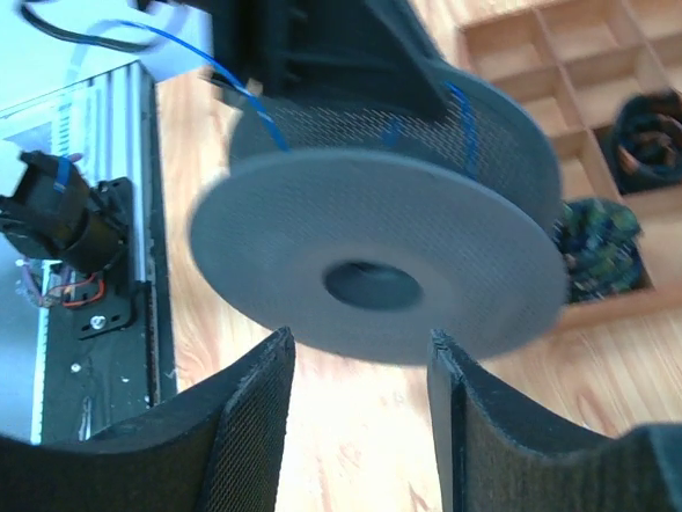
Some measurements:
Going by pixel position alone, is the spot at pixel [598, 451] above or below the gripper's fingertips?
Below.
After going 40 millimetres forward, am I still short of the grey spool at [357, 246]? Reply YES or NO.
YES.
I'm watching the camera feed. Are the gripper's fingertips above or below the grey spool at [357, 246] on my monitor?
Below.
